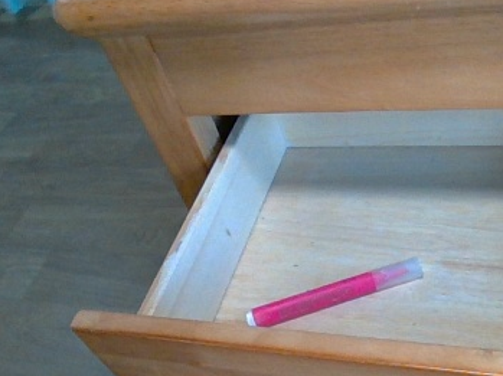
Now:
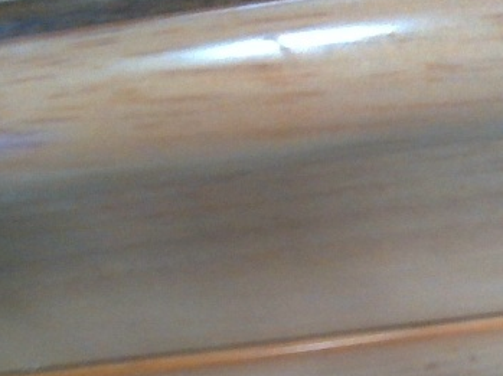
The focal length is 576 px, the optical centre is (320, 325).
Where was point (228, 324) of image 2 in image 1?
[482, 89]
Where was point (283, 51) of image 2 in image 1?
out of view
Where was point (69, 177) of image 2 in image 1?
out of view
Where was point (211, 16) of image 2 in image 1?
out of view
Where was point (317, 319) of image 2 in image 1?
out of view
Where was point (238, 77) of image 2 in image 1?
out of view
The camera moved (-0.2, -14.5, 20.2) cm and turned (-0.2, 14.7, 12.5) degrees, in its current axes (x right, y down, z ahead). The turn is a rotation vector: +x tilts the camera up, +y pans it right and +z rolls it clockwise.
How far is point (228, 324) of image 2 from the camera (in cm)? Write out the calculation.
Same point in image 1: (482, 89)
Lens distortion: small
Without the rotation = (482, 89) rotated by (0.2, -14.7, -12.5) degrees = (278, 80)
Shift in y = 80 - 324 = -244 px
Pixels from centre = 80 - 325 = -245 px
Depth = (focal length * move down - pixels from centre * move ahead) / shift = (576 * (-14.5) - (-245) * 20.2) / (-244) = (-8352 - (-4949)) / (-244) = -3403 / (-244) = 13.9 cm
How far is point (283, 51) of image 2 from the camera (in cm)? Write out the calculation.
Same point in image 1: out of view, so can't triangulate
Estimated depth ≈ 7.2 cm
